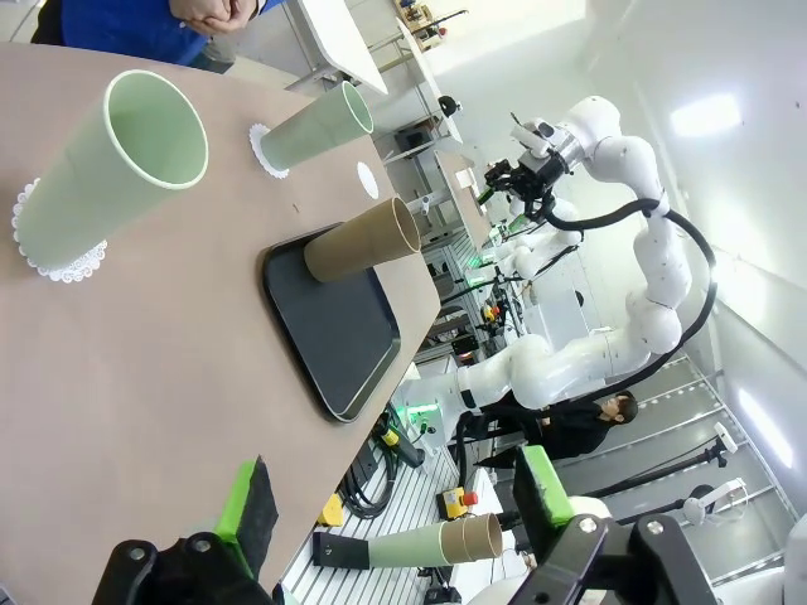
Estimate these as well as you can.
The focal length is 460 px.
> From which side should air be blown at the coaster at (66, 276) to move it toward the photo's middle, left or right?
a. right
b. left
b. left
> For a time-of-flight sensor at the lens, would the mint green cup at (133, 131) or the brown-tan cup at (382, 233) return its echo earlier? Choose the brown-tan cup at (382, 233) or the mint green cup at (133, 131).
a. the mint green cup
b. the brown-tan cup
a. the mint green cup
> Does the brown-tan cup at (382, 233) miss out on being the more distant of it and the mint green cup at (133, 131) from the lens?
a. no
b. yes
a. no
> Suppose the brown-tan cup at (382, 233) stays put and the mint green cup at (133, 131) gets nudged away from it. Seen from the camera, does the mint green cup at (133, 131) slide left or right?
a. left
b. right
a. left
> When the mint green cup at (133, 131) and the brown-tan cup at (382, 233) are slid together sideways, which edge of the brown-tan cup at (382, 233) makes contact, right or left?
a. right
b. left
b. left
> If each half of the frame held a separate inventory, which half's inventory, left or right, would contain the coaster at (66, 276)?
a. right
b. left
b. left
